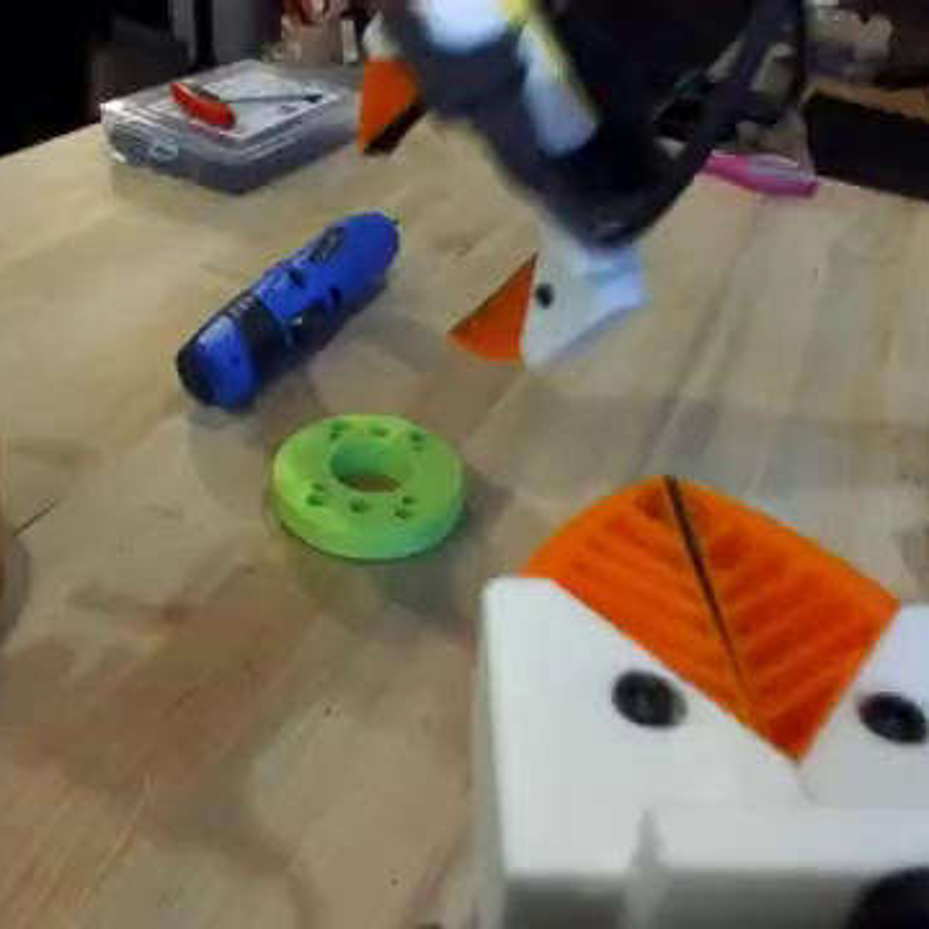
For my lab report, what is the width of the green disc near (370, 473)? 8.6 cm
